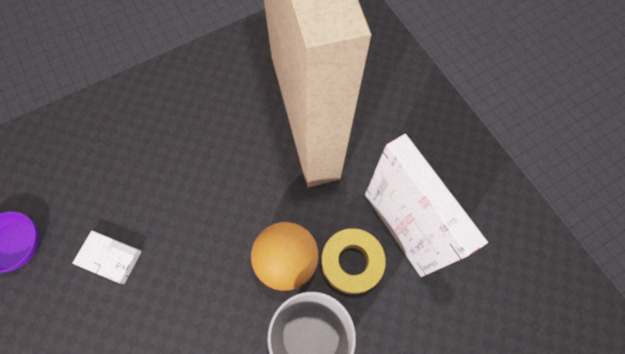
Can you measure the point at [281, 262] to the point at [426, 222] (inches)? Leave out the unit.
5
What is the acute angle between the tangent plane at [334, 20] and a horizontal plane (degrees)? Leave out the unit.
0
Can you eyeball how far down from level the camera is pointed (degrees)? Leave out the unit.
70
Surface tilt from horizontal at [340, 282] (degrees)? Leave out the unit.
0
